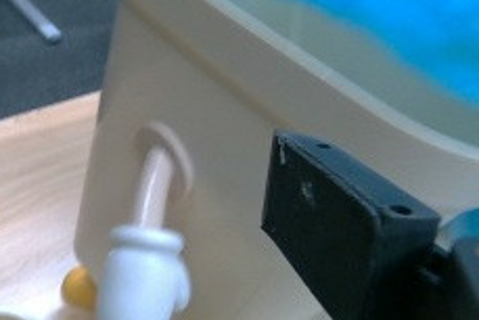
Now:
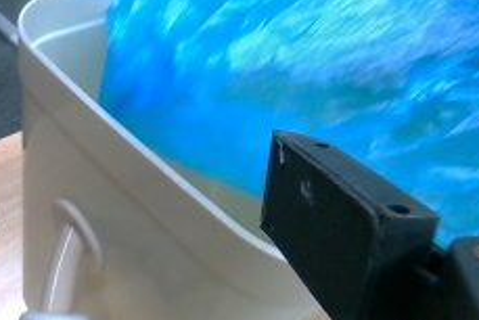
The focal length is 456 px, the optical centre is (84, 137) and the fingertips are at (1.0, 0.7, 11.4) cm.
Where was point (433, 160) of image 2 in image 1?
out of view
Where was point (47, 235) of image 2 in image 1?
[125, 166]
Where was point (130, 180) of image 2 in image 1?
[251, 82]
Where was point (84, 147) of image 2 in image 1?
[194, 56]
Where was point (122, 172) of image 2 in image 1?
[242, 74]
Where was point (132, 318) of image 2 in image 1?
[218, 249]
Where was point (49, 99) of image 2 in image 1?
[163, 12]
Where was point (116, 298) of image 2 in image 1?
[201, 224]
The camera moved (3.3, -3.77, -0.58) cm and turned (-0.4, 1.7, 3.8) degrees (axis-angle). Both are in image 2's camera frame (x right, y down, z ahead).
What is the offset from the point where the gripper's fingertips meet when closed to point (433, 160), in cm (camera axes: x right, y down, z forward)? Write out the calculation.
In image 1: out of view, so can't triangulate
Depth by eye ~ 15.4 cm
Right of the camera = (x - centre x) * depth / focal length = (433 - 84) * 15.4 / 456 = 11.8 cm
Down from the camera = (y - centre y) * depth / focal length = (160 - 137) * 15.4 / 456 = 0.8 cm
From the fingertips = (right, down, depth) - fingertips = (11.8, 0.8, 15.4) - (1.0, 0.7, 11.4) = (10.8, 0.1, 4.0) cm
If I closed now, would that point be between the fingertips? no
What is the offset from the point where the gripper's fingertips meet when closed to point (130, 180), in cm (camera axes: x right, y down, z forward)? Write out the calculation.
In image 1: (251, 82)
Lens distortion: small
Without the rotation = (251, 82) rotated by (0.4, -1.7, -3.8) degrees = (232, 69)
Parallax in y = 69 - 180 = -111 px
Pixels from centre = 69 - 137 = -68 px
Depth = (focal length * move down - pixels from centre * move ahead) / parallax = (456 * (-3.77) - (-68) * (-0.58)) / (-111) = (-1719.12 - 39.44) / (-111) = -1758.56 / (-111) = 15.8 cm
Right of the camera = (x - centre x) * depth / focal length = (130 - 84) * 15.8 / 456 = 1.6 cm
Down from the camera = (y - centre y) * depth / focal length = (180 - 137) * 15.8 / 456 = 1.5 cm
From the fingertips = (right, down, depth) - fingertips = (1.6, 1.5, 15.8) - (1.0, 0.7, 11.4) = (0.6, 0.8, 4.4) cm
If I closed now, would that point be between the fingertips? no
